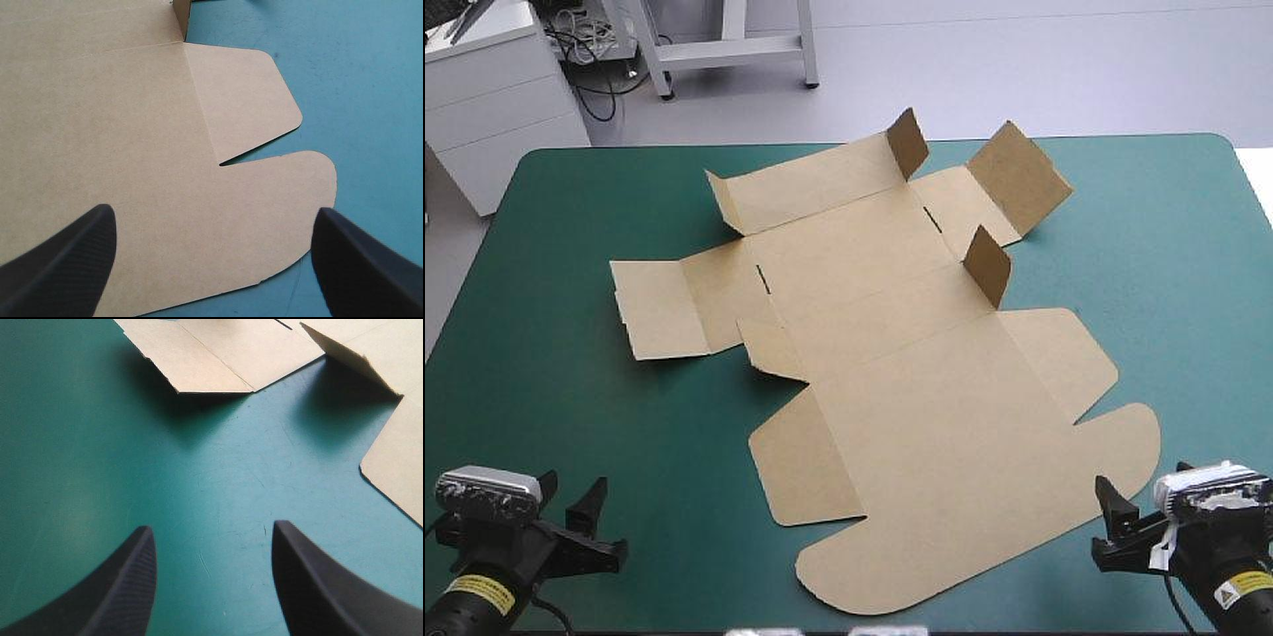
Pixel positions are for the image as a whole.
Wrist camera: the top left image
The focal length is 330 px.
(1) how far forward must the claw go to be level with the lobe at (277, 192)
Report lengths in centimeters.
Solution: I'd say 14.5 cm.
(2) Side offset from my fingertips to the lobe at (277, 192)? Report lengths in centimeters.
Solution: Just about 5.5 cm to the right.
